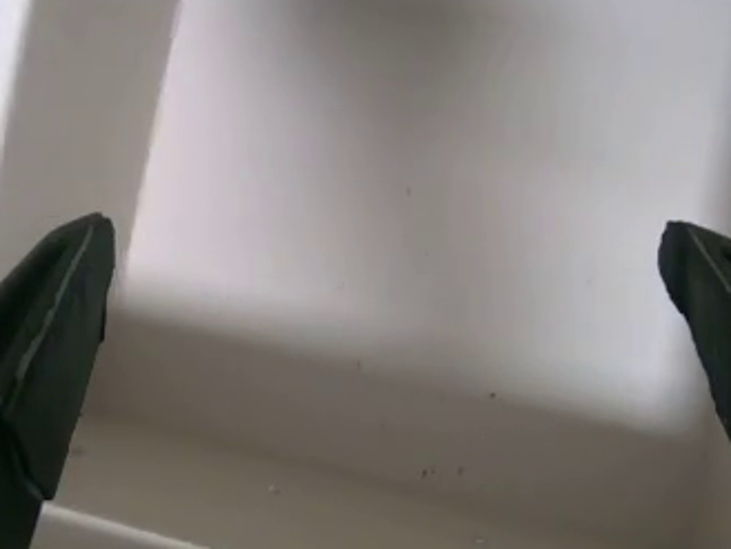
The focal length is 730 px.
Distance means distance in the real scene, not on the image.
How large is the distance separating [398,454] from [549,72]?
19.8 centimetres

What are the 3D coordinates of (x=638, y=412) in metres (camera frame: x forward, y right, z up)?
(0.350, 0.129, -0.065)

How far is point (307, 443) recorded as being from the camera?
1.207 feet

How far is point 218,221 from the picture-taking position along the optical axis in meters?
0.361

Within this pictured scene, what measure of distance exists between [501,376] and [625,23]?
0.174 metres

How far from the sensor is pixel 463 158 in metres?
0.345

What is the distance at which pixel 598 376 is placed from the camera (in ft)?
1.148

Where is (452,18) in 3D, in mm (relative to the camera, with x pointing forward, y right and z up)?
(341, 40, 121)

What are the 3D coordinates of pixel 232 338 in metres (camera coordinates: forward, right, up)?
(0.365, -0.068, -0.032)

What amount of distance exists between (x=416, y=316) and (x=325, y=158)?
0.089 m

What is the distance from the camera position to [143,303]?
1.207 ft

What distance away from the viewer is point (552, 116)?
33.8cm

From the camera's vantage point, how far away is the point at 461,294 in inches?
13.88

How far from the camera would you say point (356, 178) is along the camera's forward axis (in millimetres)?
352

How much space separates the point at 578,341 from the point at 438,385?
0.070 meters

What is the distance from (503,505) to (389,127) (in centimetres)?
19.4

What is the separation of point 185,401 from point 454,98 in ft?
0.663

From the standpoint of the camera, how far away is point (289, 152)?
0.354 m
